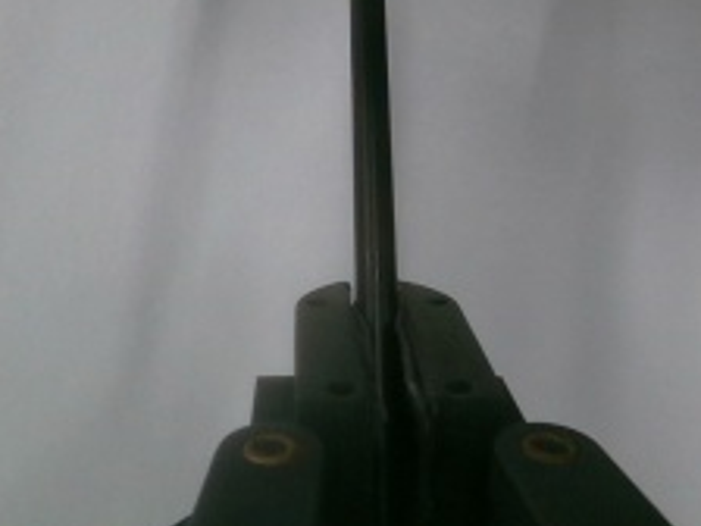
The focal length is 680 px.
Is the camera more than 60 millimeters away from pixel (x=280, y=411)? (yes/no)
Yes

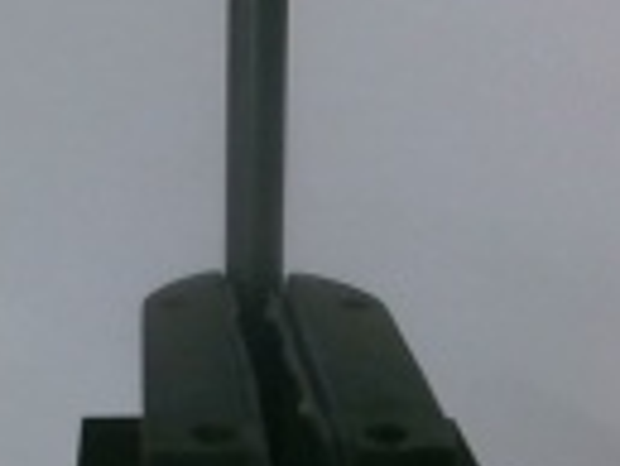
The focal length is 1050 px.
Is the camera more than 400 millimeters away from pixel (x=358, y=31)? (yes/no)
No

